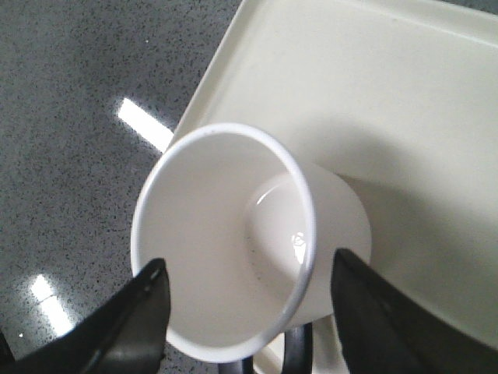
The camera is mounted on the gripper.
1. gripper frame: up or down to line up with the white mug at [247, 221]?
down
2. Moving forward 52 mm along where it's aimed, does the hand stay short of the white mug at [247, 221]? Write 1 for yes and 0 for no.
1
